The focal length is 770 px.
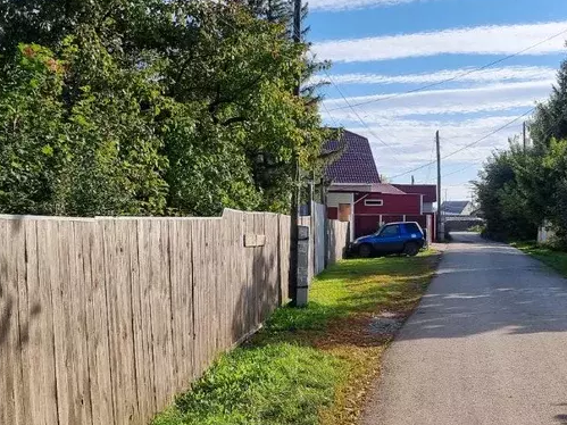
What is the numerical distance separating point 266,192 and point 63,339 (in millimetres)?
13165

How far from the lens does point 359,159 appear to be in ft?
159

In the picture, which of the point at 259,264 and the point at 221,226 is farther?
the point at 259,264

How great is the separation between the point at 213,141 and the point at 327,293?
17.5 ft

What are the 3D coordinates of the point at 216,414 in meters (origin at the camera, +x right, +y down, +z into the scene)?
(-0.58, 1.75, 6.63)

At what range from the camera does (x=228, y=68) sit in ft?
48.3

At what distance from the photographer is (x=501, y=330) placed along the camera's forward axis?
1168 cm

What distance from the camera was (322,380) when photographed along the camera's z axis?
813 centimetres

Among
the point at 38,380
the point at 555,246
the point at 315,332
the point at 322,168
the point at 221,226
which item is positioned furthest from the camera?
the point at 555,246

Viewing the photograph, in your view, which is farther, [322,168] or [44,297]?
[322,168]

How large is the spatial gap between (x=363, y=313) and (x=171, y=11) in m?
6.46

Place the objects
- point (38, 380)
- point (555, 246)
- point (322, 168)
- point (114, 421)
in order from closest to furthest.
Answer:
point (38, 380)
point (114, 421)
point (322, 168)
point (555, 246)

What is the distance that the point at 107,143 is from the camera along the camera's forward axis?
8523 mm

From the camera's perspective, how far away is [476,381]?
8170 millimetres

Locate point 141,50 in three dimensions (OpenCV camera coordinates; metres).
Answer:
(-2.53, -2.89, 14.00)

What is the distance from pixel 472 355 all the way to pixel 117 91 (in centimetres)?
612

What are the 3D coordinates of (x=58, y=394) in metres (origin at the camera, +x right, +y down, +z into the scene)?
(-1.37, 1.11, 4.71)

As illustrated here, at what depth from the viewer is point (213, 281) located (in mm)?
8925

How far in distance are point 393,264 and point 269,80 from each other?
14.1m

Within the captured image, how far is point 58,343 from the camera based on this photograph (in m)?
4.77

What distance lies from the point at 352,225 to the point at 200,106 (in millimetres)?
27021

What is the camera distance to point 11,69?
25.6ft

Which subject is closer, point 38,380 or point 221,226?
point 38,380
